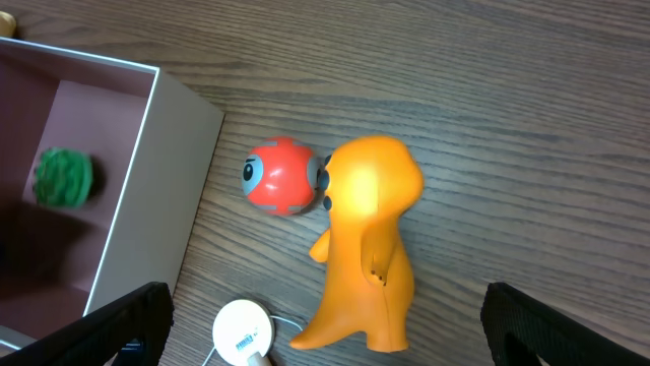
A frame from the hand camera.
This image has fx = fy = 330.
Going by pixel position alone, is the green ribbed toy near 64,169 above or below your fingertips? above
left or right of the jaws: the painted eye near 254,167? left
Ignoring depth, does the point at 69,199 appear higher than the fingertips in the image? yes
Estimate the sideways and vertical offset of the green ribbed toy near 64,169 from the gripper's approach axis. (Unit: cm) 21.9 left, then 3.4 down
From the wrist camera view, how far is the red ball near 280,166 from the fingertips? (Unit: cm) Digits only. 14.1
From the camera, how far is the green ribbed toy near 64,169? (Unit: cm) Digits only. 27.6
